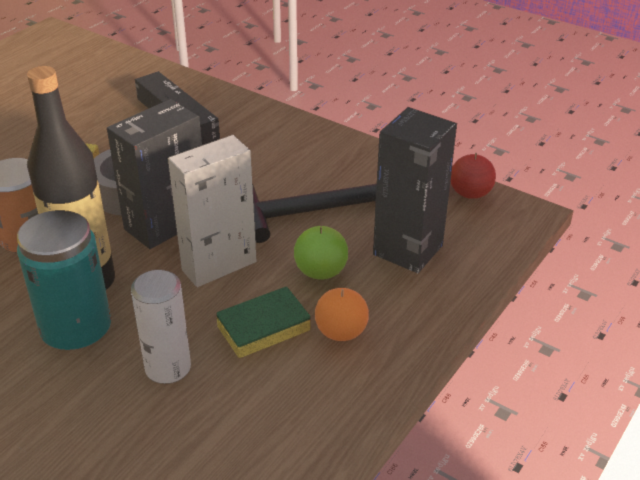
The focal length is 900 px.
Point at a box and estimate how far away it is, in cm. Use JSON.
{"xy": [413, 187], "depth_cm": 110.5}
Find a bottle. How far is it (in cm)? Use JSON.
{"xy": [64, 165], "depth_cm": 102.4}
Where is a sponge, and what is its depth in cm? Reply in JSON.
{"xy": [263, 321], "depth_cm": 107.8}
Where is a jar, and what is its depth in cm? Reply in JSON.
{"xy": [64, 279], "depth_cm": 99.9}
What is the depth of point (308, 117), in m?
1.48
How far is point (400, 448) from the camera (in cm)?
201.0
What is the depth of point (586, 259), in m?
2.52
